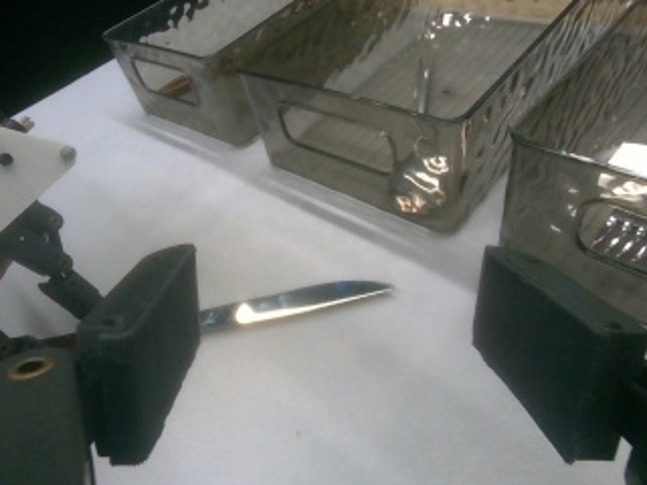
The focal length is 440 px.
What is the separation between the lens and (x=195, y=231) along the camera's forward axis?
0.293 m

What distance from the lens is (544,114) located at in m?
0.197

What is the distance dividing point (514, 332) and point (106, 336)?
74 millimetres

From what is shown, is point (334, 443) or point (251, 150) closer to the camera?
point (334, 443)

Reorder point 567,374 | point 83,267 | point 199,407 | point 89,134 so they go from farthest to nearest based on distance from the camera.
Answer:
point 89,134
point 83,267
point 199,407
point 567,374

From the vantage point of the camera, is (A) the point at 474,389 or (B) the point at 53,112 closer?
(A) the point at 474,389

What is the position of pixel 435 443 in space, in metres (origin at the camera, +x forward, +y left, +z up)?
(0.182, -0.046, -0.082)

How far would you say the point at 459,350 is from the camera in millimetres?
207

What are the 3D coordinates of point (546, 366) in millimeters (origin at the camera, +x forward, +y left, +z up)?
(80, -40, -22)

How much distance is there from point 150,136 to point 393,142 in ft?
0.834

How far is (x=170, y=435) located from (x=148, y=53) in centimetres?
28.3

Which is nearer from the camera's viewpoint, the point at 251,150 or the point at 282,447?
the point at 282,447

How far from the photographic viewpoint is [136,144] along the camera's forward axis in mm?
381

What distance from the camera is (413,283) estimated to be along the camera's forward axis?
9.29 inches

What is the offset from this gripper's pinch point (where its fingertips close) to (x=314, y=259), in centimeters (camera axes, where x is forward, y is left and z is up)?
(14.6, 0.7, -0.4)

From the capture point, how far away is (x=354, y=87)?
0.374m

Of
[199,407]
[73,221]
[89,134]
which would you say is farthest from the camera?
[89,134]

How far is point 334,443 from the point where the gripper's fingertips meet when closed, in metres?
0.109

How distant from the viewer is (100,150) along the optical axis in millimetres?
387

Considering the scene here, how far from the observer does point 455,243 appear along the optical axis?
24.9cm

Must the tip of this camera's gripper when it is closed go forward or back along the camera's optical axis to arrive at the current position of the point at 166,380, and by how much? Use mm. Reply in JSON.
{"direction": "back", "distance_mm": 37}

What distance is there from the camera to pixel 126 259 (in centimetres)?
28.5

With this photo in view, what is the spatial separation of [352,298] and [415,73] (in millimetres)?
228

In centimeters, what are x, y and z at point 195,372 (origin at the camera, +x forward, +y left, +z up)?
(22.1, 6.6, -6.7)

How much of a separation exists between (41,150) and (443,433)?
19.5 cm

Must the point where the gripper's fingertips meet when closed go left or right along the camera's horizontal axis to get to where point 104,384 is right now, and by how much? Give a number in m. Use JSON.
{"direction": "left", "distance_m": 0.034}

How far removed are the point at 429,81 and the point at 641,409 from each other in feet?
1.090
